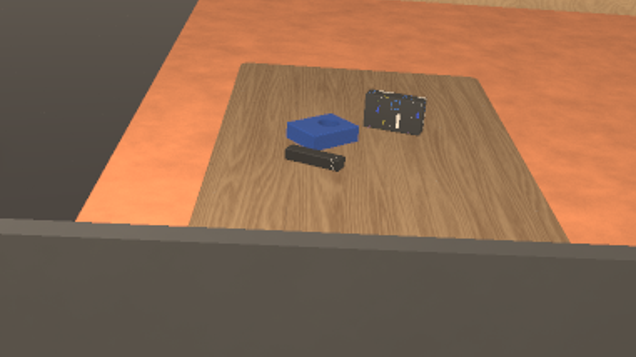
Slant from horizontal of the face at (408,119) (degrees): 90
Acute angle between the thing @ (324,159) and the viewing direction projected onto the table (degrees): 66
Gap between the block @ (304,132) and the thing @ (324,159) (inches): 1
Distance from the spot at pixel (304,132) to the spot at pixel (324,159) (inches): 3
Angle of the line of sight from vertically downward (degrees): 66
